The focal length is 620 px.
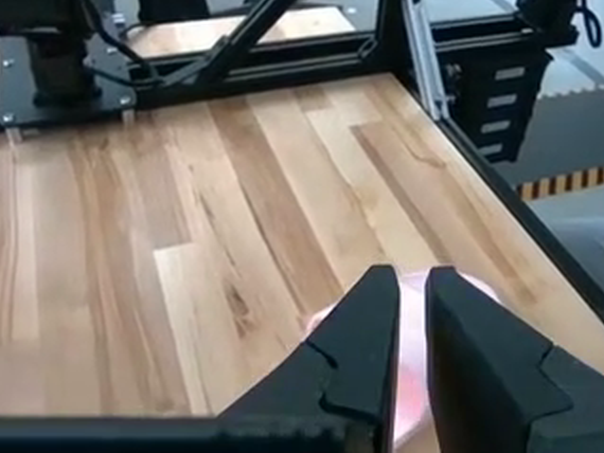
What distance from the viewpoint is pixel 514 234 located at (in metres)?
0.549

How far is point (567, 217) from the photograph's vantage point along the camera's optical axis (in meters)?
1.936

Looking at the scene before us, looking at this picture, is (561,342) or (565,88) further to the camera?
(565,88)

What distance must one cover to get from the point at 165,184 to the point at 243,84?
0.173 metres

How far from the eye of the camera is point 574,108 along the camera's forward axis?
2312mm

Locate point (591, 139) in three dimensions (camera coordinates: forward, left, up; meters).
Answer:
(2.165, -1.075, 0.322)

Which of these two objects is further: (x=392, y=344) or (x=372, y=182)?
(x=372, y=182)

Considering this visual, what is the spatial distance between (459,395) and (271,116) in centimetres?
61.0

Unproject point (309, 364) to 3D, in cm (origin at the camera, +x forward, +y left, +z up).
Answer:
(7.1, -0.1, -1.6)

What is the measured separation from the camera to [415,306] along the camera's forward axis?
428 mm

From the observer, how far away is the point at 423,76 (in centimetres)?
68.8

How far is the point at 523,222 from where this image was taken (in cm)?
56.0

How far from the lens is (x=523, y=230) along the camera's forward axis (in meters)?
0.553

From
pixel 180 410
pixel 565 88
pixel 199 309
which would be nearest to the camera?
pixel 180 410

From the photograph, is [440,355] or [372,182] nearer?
[440,355]

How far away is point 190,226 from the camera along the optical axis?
0.547m

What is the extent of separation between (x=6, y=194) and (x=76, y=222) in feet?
0.256

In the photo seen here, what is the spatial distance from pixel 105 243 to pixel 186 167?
0.374 ft

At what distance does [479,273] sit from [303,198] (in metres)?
0.175

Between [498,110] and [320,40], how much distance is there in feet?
0.909

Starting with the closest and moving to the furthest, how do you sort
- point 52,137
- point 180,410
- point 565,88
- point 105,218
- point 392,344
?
point 392,344 < point 180,410 < point 105,218 < point 52,137 < point 565,88

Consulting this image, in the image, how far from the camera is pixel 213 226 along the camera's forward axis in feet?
1.797

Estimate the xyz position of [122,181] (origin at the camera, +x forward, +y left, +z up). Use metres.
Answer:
(0.588, 0.166, 0.043)
